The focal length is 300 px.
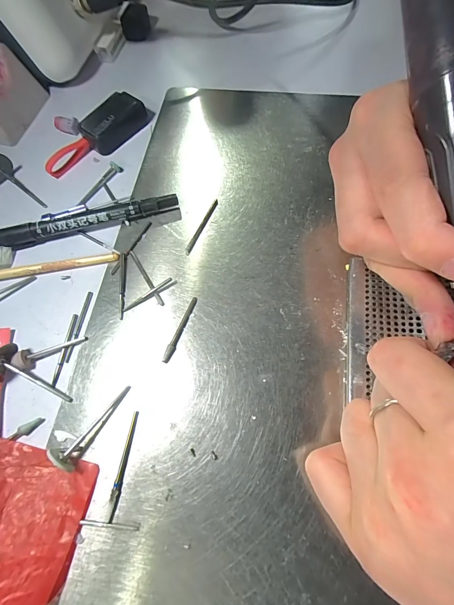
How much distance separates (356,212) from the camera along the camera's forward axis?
0.14 m

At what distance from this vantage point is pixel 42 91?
0.25m

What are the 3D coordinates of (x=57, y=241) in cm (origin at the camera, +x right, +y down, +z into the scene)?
(-11.5, -4.2, 20.4)

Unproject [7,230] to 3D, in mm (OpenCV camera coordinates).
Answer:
(-141, -46, 192)

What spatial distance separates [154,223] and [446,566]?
8.14 inches

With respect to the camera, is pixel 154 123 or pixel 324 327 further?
pixel 154 123

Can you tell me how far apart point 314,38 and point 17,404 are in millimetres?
367

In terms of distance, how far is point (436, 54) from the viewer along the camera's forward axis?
10.5 cm

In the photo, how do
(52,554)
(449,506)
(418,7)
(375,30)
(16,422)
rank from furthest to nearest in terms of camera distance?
(375,30) > (16,422) > (52,554) > (418,7) > (449,506)

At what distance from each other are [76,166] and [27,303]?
110mm

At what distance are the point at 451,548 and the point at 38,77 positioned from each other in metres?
0.37

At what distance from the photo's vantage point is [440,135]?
0.363ft

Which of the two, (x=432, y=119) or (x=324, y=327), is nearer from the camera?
(x=432, y=119)

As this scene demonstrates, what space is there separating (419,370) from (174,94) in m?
0.27

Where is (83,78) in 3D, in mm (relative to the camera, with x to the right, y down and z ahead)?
(-127, -199, 266)

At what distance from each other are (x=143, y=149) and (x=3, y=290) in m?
0.14

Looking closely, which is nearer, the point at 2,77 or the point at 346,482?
the point at 346,482

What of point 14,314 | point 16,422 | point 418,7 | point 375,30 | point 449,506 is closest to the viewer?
point 449,506

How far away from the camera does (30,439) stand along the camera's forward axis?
0.519 ft

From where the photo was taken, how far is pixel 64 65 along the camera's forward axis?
242 mm

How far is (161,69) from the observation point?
268 millimetres

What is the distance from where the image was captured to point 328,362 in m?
0.16

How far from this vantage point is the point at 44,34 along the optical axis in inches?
8.84
